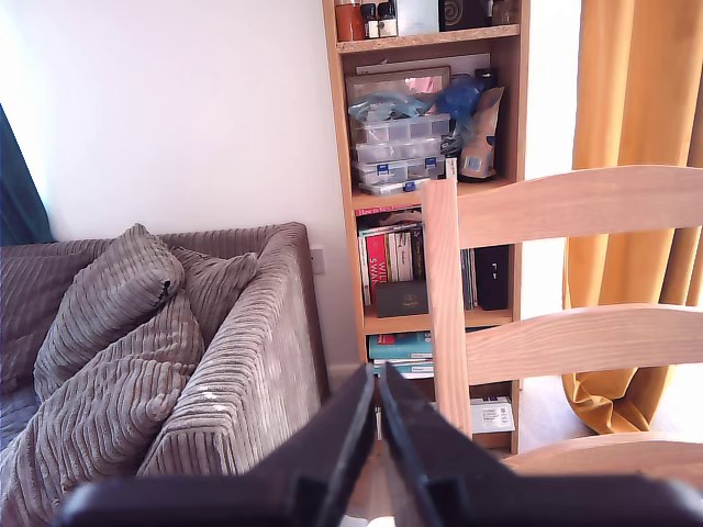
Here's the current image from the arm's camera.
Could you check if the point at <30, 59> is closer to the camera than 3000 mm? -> yes
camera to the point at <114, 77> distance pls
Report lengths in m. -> Estimated at 1.509 m.
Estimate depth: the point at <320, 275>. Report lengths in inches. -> Estimated at 67.7 in.
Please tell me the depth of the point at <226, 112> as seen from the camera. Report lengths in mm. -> It's roughly 1540 mm from the lens.
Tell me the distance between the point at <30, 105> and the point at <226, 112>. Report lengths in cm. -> It comes to 60.5 cm.
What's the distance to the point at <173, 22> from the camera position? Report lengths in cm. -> Depth: 145.5 cm.
